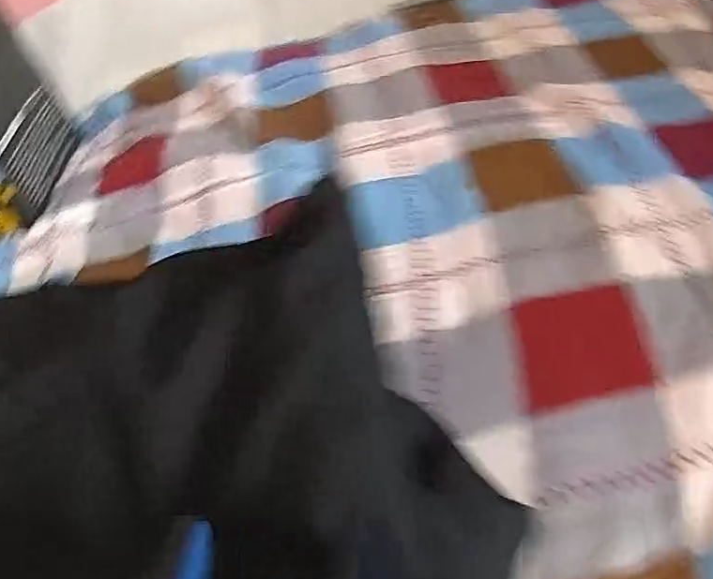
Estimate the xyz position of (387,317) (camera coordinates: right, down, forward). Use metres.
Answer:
(0.017, 0.014, 0.308)

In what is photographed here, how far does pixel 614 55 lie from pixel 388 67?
0.21m

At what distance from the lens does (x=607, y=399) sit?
9.43 inches

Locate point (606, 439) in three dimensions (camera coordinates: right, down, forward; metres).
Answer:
(0.109, 0.060, 0.226)

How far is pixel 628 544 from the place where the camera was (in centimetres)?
18.9

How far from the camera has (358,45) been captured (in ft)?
1.83

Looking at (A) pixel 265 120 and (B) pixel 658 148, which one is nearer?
(B) pixel 658 148

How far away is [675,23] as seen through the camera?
467 millimetres

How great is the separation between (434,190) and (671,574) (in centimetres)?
27.2

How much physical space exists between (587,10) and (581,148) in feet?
0.81

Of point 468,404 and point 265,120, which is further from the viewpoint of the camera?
point 265,120

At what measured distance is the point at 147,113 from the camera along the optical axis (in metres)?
0.56

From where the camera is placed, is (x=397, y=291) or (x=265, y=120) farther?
(x=265, y=120)

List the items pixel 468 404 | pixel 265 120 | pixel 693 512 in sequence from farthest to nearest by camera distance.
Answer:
pixel 265 120
pixel 468 404
pixel 693 512

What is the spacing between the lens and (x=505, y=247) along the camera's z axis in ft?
1.07

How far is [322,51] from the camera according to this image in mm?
568

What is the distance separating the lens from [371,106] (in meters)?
0.47

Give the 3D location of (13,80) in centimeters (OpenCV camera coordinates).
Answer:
(-33.5, -23.1, 48.8)

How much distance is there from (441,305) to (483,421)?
7.6 centimetres

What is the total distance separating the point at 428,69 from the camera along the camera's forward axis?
19.49 inches

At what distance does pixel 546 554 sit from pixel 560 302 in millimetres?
134

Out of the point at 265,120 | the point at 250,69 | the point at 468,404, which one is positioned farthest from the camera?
the point at 250,69

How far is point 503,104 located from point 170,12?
0.38m
